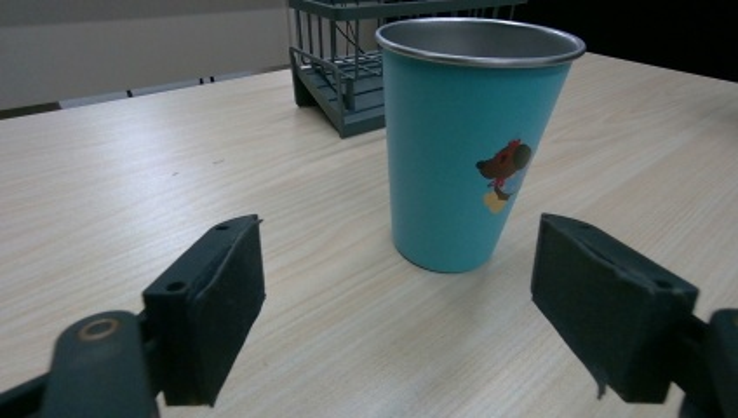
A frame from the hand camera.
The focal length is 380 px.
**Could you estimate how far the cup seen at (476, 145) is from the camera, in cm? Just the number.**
15.1

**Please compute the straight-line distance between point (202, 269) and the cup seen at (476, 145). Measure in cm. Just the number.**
11.5

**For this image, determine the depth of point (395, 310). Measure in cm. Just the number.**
18.4

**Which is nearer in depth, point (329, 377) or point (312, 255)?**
point (329, 377)

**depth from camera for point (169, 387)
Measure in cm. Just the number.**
6.8

